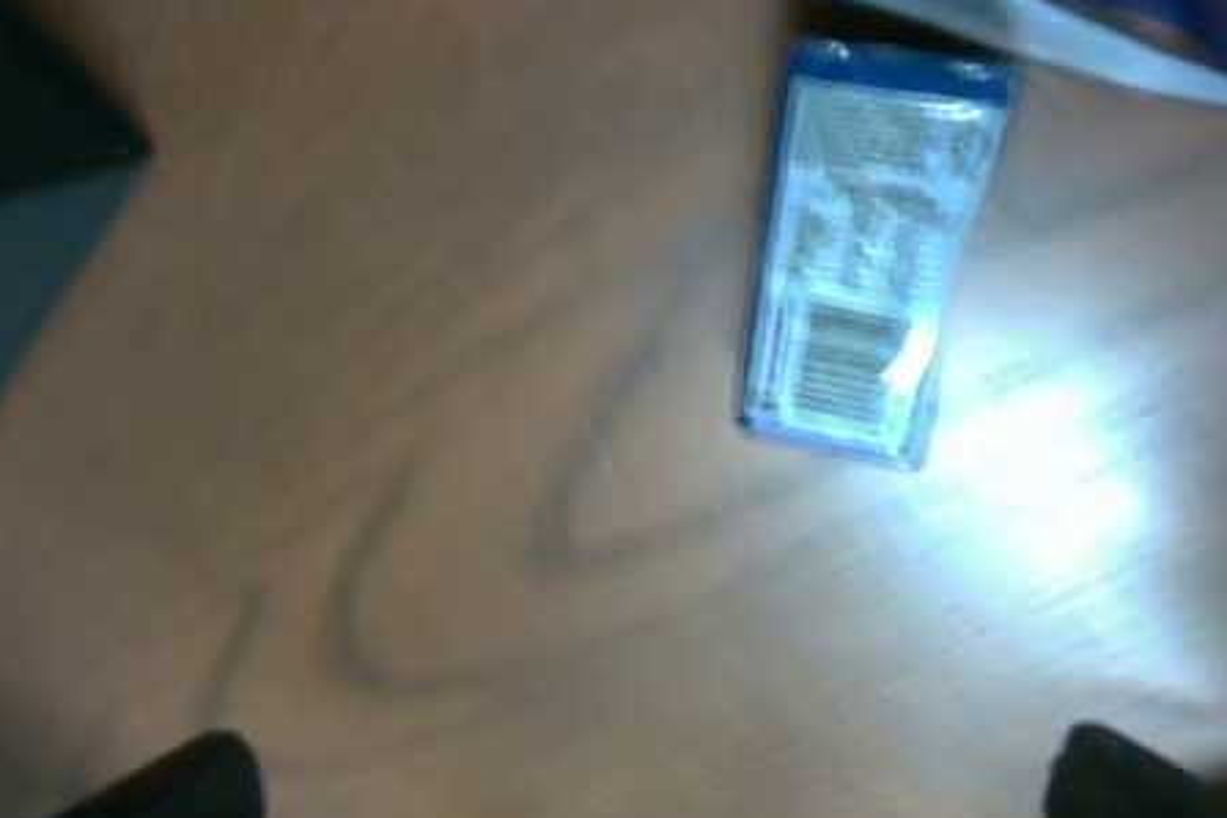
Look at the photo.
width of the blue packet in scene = 3.5 centimetres.
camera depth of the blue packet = 16.0 centimetres.
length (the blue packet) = 7.5 centimetres.
